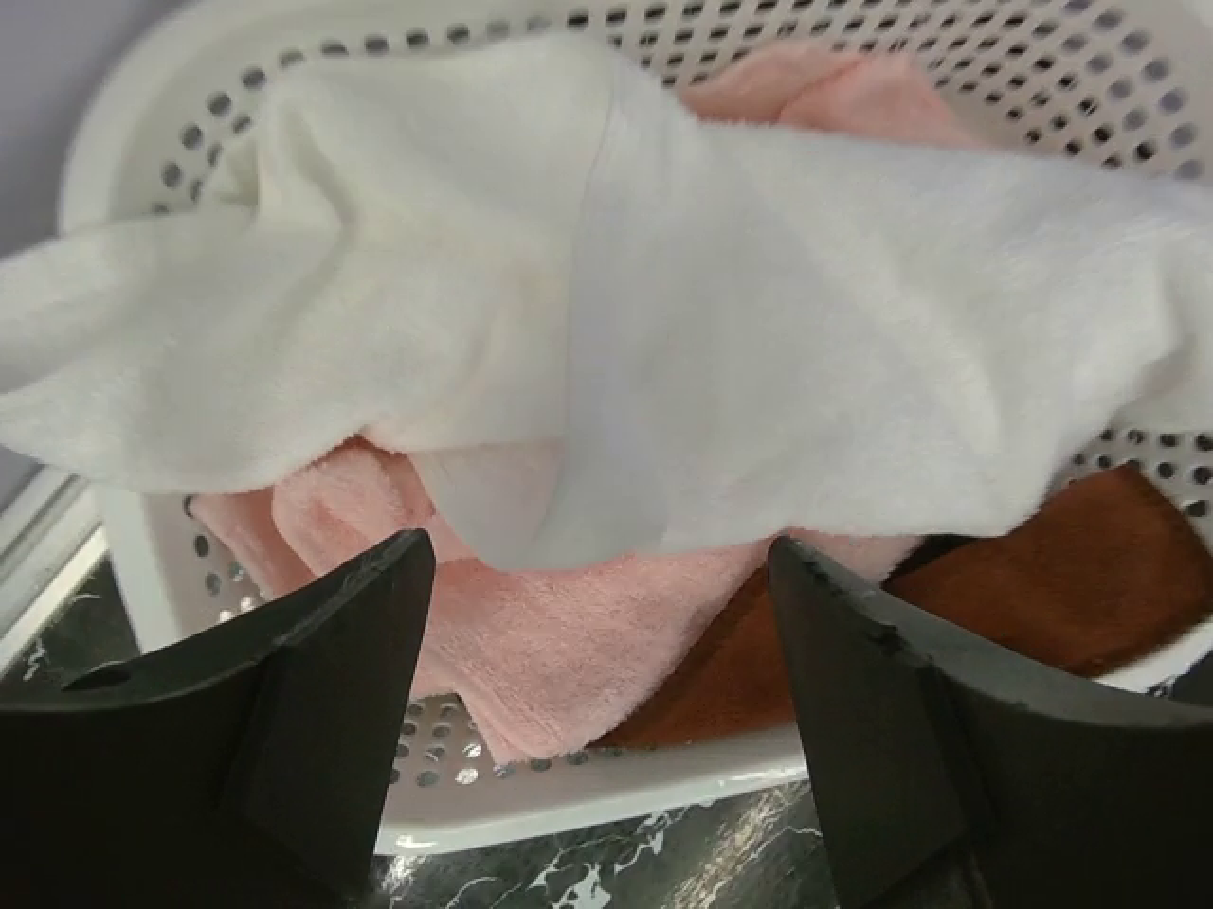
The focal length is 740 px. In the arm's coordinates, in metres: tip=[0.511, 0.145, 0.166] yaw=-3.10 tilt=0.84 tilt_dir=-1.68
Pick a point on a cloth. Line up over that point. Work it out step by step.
Cloth: pixel (550, 654)
Spot straight below the gripper: (561, 516)
Error right in the image ≈ -0.002 m
Error up in the image ≈ -0.045 m
Image right, in the arm's axes = (cos(yaw), sin(yaw)) = (cos(-3.10), sin(-3.10)) = (-0.999, -0.042)
Image up, in the arm's axes = (-sin(yaw), cos(yaw)) = (0.042, -0.999)
Move = error right * image right + error up * image up = -0.002 * (-0.999, -0.042) + (-0.045) * (0.042, -0.999) = (0.000, 0.045) m
Target = tip + move = (0.511, 0.145) + (0.000, 0.045) = (0.511, 0.190) m
Distance to move = sqrt(0.000^2 + 0.045^2) = 0.045 m
Lined up before moving (within 0.02 m)? 0.045 >= 0.02, so no
